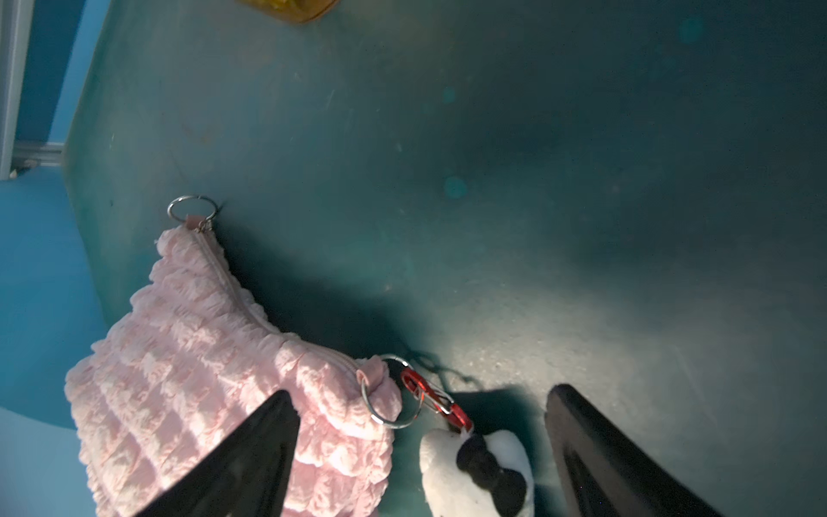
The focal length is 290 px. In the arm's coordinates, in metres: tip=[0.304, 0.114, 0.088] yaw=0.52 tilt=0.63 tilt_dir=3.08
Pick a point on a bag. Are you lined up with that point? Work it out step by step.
Bag: pixel (201, 367)
Going straight down, the gripper lands at: (488, 326)
Error right in the image ≈ -0.173 m
Error up in the image ≈ -0.039 m
Image right, in the arm's axes = (cos(yaw), sin(yaw)) = (cos(0.52), sin(0.52)) = (0.868, 0.497)
Image up, in the arm's axes = (-sin(yaw), cos(yaw)) = (-0.497, 0.868)
Move = error right × image right + error up × image up = -0.173 × (0.868, 0.497) + (-0.039) × (-0.497, 0.868) = (-0.131, -0.120) m
Goal = tip + move = (0.304, 0.114) + (-0.131, -0.120) = (0.173, -0.006) m
Length of the move = √((-0.131)² + (-0.120)²) = 0.178 m
Lined up (within 0.02 m)? 0.178 ≥ 0.02, so no
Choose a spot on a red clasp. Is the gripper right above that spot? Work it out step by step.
Red clasp: pixel (433, 401)
Going straight down, the gripper lands at: (488, 326)
Error right in the image ≈ -0.027 m
Error up in the image ≈ -0.045 m
Image right, in the arm's axes = (cos(yaw), sin(yaw)) = (cos(0.52), sin(0.52)) = (0.868, 0.497)
Image up, in the arm's axes = (-sin(yaw), cos(yaw)) = (-0.497, 0.868)
Move = error right × image right + error up × image up = -0.027 × (0.868, 0.497) + (-0.045) × (-0.497, 0.868) = (-0.001, -0.052) m
Goal = tip + move = (0.304, 0.114) + (-0.001, -0.052) = (0.303, 0.062) m
Length of the move = √((-0.001)² + (-0.052)²) = 0.052 m
Lined up (within 0.02 m)? 0.052 ≥ 0.02, so no
